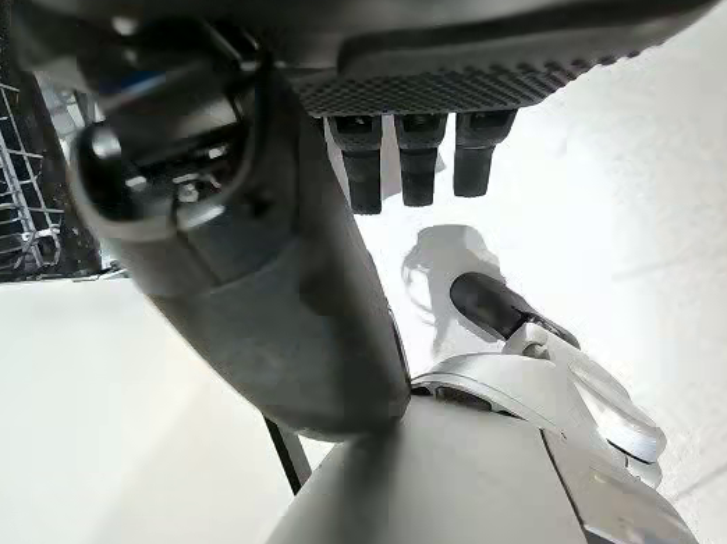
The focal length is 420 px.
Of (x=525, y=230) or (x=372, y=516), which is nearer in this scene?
(x=372, y=516)

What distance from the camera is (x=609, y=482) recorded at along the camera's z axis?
0.111m

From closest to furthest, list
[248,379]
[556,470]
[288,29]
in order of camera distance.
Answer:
[288,29] < [248,379] < [556,470]

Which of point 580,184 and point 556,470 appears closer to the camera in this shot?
point 556,470

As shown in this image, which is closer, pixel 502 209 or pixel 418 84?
pixel 418 84

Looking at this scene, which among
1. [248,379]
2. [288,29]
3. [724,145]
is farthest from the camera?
[724,145]

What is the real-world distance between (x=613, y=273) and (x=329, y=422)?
580 mm

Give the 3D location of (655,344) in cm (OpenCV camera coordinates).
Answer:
(39.1, 9.7, 54.2)

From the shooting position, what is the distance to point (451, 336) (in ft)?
1.942

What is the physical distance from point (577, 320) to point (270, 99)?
600 mm

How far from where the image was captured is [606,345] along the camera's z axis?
0.553 m

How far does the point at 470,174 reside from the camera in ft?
0.567

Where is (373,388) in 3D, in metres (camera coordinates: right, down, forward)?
(0.002, 0.023, 0.083)

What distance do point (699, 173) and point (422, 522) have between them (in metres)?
0.642

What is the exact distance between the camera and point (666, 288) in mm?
538

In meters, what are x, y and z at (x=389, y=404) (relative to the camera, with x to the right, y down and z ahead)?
(0.006, 0.031, 0.098)

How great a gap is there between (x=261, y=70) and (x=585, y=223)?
0.597m

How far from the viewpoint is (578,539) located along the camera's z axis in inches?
3.30

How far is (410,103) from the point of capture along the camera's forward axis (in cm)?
8.2

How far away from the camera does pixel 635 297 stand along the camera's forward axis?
545mm

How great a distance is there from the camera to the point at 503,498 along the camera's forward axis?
0.088m

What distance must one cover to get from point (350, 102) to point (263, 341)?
4.7 cm

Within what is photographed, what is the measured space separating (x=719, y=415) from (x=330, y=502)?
2.174ft
